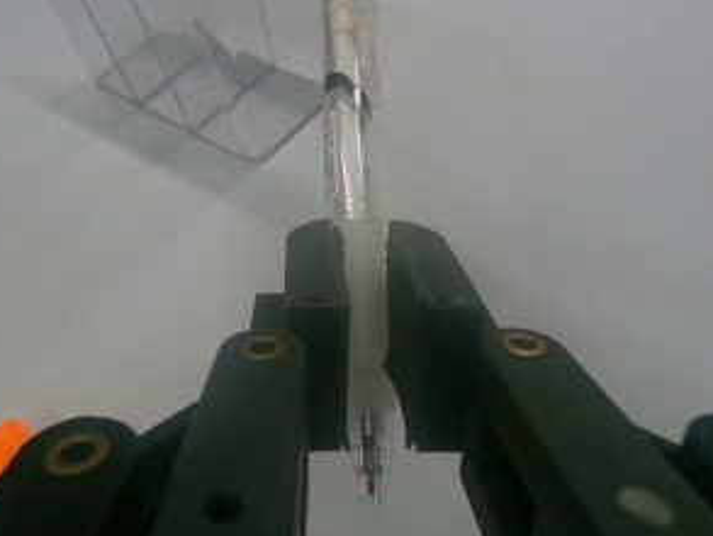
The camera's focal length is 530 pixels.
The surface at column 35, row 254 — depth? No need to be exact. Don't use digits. Twenty-one centimetres.
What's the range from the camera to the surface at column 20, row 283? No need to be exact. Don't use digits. Twenty centimetres.
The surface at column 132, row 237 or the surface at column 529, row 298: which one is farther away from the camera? The surface at column 132, row 237.
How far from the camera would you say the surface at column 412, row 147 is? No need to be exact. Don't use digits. Twenty-three centimetres.
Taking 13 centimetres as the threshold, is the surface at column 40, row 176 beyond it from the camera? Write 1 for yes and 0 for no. 1
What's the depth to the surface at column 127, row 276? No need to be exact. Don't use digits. Twenty centimetres.
